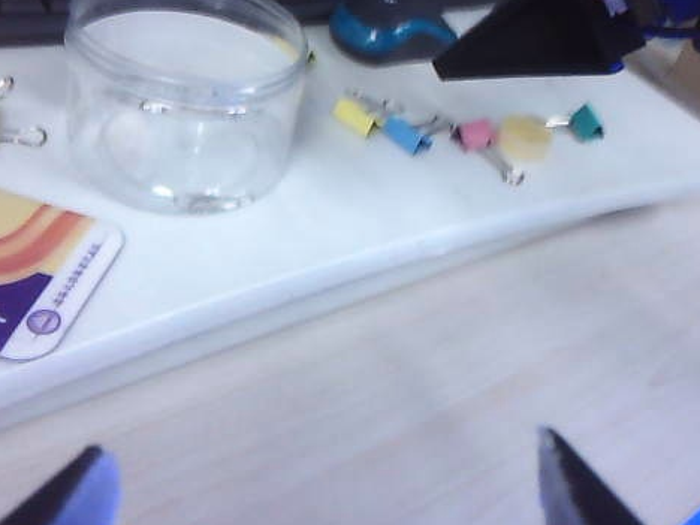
Question: In which lateral direction, left or right, does the pink clip at (474, 133) sit relative to the gripper?
Answer: Right

